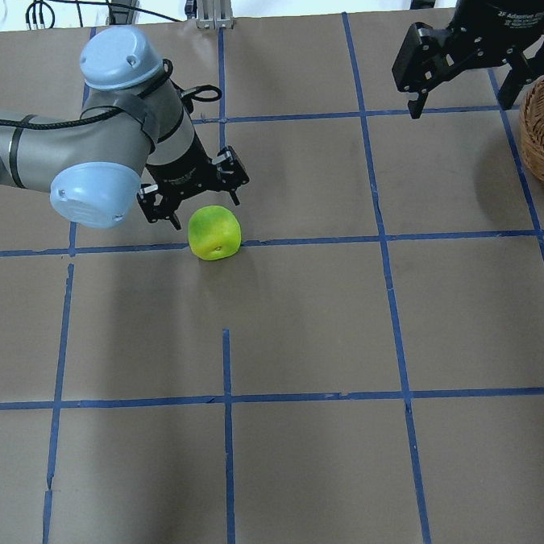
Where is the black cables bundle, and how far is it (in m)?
(39, 4), 1.189 m
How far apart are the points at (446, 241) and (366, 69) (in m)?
0.351
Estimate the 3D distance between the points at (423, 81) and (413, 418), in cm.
45.8
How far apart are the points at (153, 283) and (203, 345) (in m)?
0.125
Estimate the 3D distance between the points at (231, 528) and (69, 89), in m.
0.779
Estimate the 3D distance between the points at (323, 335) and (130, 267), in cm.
31.0
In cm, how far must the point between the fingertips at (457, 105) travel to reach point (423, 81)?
7.3
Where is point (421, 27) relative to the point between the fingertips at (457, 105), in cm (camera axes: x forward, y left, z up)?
-8.6, 6.9, 4.6
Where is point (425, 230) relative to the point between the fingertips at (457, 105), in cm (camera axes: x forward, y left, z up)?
29.5, -8.0, -11.5
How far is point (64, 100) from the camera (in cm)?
102.7
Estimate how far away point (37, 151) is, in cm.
53.0
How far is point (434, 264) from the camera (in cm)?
85.5
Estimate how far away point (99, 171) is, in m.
0.510
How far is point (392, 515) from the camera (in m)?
0.715
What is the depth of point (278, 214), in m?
0.902
